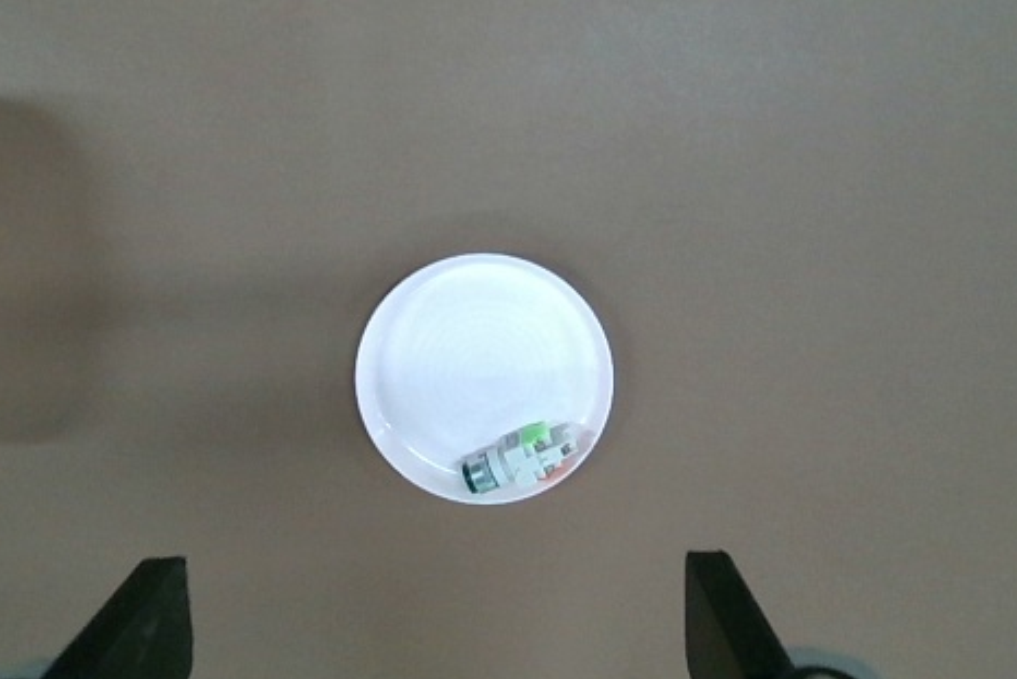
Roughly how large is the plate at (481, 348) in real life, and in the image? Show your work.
Real size ~ 18.3 cm
Edges: (356, 378), (612, 378)
Size in pixels = 612 - 356 = 256 px
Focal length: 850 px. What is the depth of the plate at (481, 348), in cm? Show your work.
Distance = focal length * real size / size in pixels = 850 * 18.3 / 256 = 60.8 cm
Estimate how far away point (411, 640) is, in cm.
65.1
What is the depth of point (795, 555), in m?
0.634
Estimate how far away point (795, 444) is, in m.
0.623
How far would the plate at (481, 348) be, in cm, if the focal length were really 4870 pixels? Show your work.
Distance = focal length * real size / size in pixels = 4870 * 18.3 / 256 = 348.1 cm
